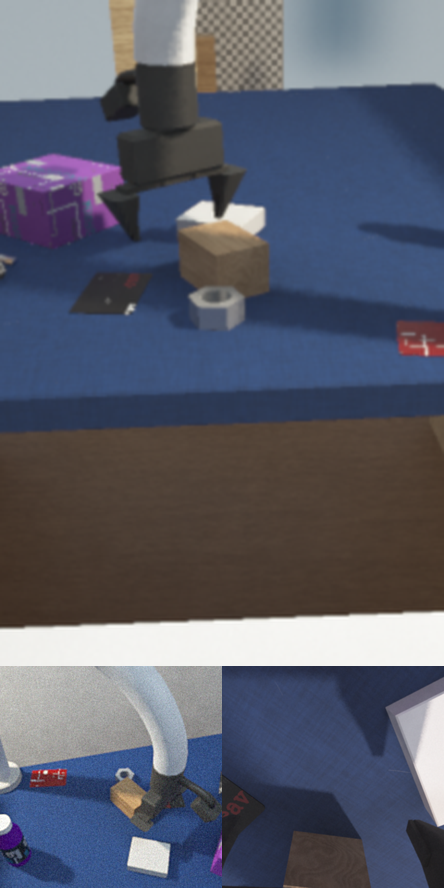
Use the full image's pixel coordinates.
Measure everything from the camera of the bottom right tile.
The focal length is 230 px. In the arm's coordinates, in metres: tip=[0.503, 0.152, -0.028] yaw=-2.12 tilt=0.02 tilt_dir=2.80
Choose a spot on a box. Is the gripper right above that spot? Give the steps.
Box: pixel (441, 743)
Where the gripper would land: (324, 792)
Offset right in the picture ≈ 0.054 m
Offset up in the picture ≈ 0.041 m
Picture right, in the arm's axes = (cos(yaw), sin(yaw)) = (cos(-2.12), sin(-2.12)) = (-0.522, -0.853)
Picture up, in the arm's axes = (-sin(yaw), cos(yaw)) = (0.853, -0.522)
Move = offset right × picture right + offset up × picture up = 0.054 × (-0.522, -0.853) + 0.041 × (0.853, -0.522) = (0.007, -0.067) m
Target = tip + move = (0.503, 0.152) + (0.007, -0.067) = (0.510, 0.085) m
Length of the move = √(0.007² + (-0.067)²) = 0.067 m
Lined up (within 0.02 m)? 0.067 ≥ 0.02, so no
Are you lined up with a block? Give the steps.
Block: pixel (326, 863)
Where the gripper would land: (324, 792)
Offset right in the picture ≈ 0.002 m
Offset up in the picture ≈ -0.036 m
Picture right, in the arm's axes = (cos(yaw), sin(yaw)) = (cos(-2.12), sin(-2.12)) = (-0.522, -0.853)
Picture up, in the arm's axes = (-sin(yaw), cos(yaw)) = (0.853, -0.522)
Move = offset right × picture right + offset up × picture up = 0.002 × (-0.522, -0.853) + (-0.036) × (0.853, -0.522) = (-0.032, 0.017) m
Target = tip + move = (0.503, 0.152) + (-0.032, 0.017) = (0.471, 0.169) m
Length of the move = √((-0.032)² + 0.017²) = 0.036 m
Lined up (within 0.02 m)? 0.036 ≥ 0.02, so no
